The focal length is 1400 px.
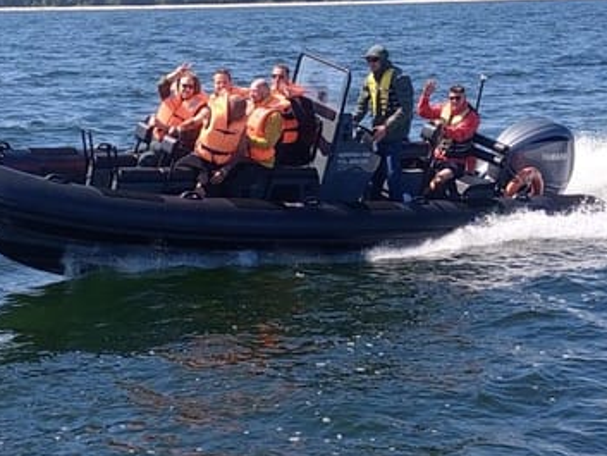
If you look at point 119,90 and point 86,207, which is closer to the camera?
point 86,207

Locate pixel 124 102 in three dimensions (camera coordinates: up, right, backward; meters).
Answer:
(2.72, -3.88, -30.15)

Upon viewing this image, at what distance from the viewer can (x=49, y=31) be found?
252ft

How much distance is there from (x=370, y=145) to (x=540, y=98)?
16837 mm

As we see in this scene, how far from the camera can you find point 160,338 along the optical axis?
10971mm

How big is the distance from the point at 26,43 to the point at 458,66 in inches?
1089

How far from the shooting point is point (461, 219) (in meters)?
13.4

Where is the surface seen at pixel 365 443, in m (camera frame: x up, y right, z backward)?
(-1.33, 0.38, -8.77)

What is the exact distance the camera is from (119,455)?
852cm

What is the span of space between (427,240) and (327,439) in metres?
4.79

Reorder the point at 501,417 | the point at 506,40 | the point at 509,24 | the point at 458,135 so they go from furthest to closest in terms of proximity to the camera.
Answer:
the point at 509,24 → the point at 506,40 → the point at 458,135 → the point at 501,417

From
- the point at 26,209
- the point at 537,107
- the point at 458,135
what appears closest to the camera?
the point at 26,209

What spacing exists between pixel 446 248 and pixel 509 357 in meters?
3.03

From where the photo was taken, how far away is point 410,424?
29.9ft

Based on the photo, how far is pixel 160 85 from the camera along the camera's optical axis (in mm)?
13593

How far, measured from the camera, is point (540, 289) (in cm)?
1226

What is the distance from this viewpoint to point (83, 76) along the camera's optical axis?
3944 centimetres

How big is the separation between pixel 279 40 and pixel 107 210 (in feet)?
154

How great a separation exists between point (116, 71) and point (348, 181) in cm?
2923

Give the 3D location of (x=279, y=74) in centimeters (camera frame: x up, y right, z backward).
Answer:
(142, -22, -1295)

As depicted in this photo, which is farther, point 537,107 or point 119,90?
point 119,90

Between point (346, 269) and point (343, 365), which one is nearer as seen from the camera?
point (343, 365)

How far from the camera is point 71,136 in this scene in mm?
23146
